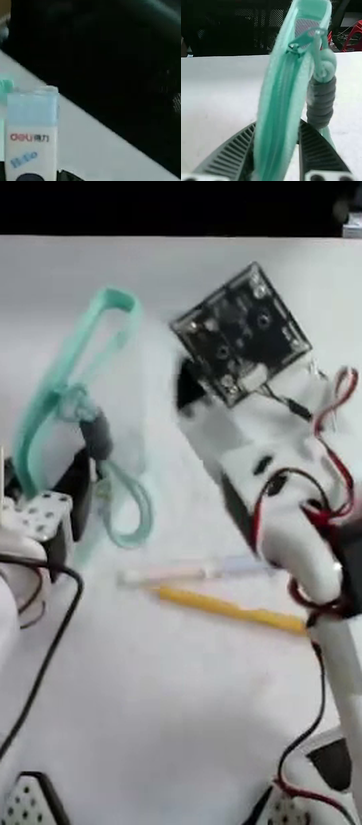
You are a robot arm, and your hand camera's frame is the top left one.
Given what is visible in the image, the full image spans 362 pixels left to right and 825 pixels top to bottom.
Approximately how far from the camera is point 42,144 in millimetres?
126

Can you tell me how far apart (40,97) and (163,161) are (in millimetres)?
492

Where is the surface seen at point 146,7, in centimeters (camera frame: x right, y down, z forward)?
(5.3, -8.0, 37.5)

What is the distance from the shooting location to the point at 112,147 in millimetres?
473

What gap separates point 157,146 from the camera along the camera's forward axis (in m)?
0.572

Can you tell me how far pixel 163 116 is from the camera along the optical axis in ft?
1.732

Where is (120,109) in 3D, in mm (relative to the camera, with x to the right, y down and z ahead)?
(44, 29, 563)

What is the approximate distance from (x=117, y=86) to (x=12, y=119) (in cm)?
42.0

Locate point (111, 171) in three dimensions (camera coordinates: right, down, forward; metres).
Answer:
(0.025, 0.098, 0.445)

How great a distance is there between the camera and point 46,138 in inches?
4.94

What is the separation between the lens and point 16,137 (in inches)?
4.90

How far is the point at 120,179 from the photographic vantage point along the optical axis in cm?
44.4

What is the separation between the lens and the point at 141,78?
50.3 cm

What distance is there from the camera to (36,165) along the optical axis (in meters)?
0.126
